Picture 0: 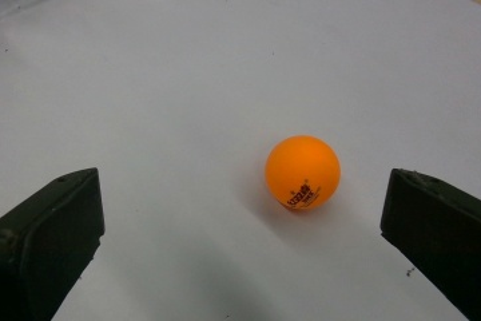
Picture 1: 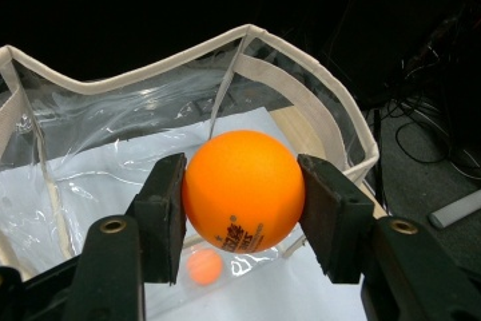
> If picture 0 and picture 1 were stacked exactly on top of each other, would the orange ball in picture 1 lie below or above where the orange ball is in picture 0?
below
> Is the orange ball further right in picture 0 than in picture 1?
yes
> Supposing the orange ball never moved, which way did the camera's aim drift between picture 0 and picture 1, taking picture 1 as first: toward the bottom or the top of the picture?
the bottom
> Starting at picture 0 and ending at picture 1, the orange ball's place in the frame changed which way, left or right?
left
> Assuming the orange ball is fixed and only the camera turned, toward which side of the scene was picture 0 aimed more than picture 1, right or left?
left
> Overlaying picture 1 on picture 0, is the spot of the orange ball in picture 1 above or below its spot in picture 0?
below
